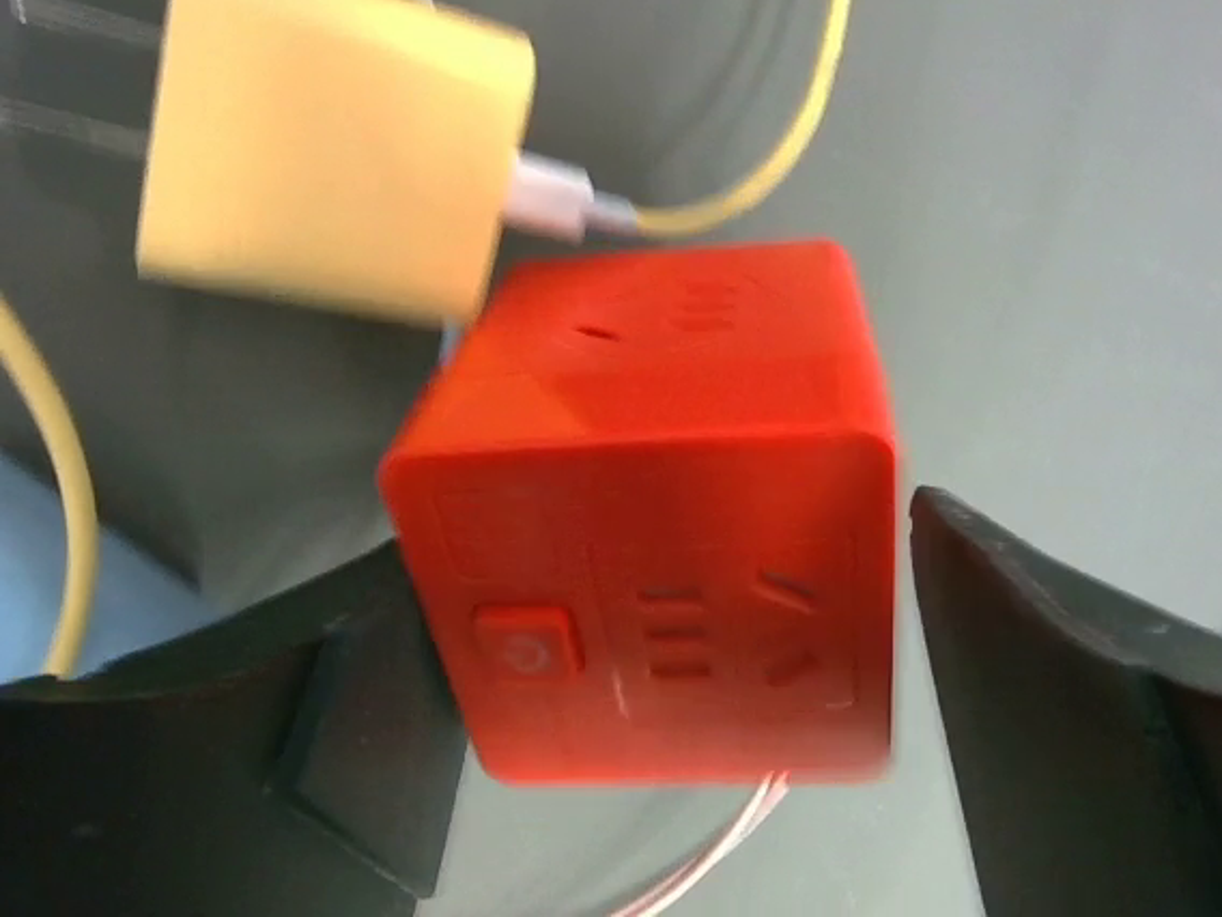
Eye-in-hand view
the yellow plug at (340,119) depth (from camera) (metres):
0.10
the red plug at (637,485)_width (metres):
0.06
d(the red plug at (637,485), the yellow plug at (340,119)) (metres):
0.06
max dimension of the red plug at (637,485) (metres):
0.08
